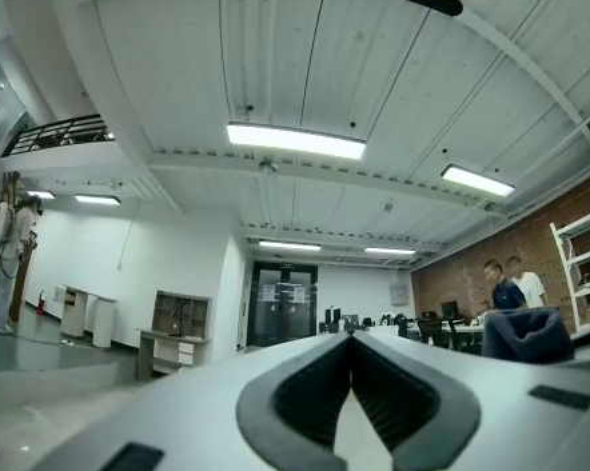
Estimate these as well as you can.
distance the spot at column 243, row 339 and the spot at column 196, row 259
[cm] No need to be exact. About 239 cm, straight-line.
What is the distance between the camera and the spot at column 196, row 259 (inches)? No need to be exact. The spot at column 196, row 259 sits about 129 in away.
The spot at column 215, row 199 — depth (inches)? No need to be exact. That's 139 in.
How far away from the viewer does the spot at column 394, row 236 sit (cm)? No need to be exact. I'd estimate 425 cm.
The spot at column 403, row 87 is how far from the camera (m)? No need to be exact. It's 1.34 m away.
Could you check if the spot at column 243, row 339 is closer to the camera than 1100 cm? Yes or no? yes
